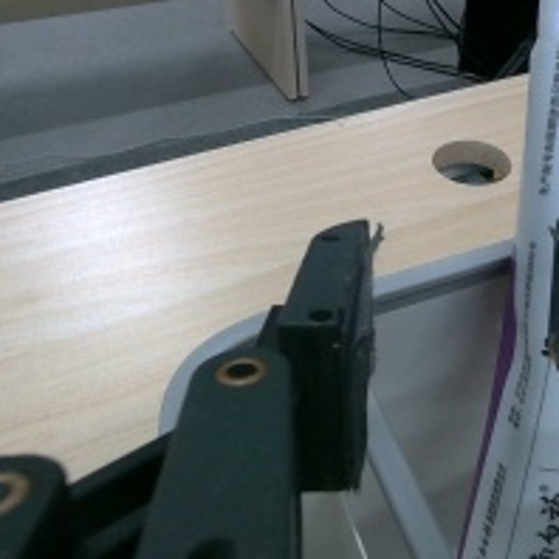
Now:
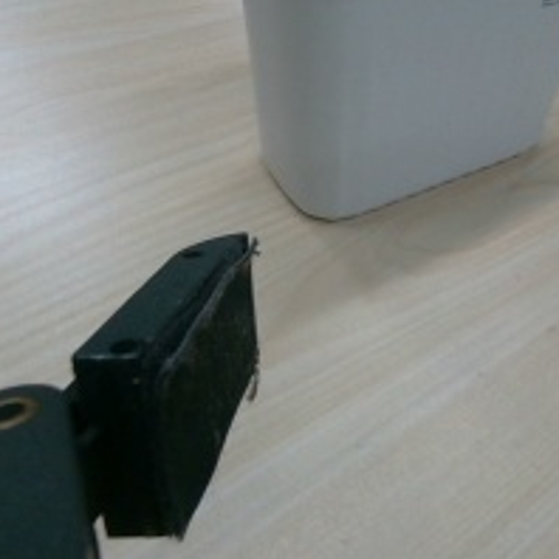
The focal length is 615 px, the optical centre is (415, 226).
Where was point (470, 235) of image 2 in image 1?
out of view
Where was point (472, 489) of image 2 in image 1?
out of view
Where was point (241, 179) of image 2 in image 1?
out of view
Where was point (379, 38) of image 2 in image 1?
out of view
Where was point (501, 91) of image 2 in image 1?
out of view
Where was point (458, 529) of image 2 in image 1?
out of view
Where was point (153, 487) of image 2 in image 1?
on the gripper
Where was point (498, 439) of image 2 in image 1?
out of view
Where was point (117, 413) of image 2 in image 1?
on the gripper
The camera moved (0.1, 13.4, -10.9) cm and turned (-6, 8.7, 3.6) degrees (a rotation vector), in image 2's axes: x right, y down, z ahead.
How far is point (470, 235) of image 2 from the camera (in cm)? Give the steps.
In image 1: out of view, so can't triangulate
Depth by eye ≈ 28.2 cm
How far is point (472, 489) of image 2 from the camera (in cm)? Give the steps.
In image 1: out of view, so can't triangulate
Depth by eye ≈ 20.0 cm
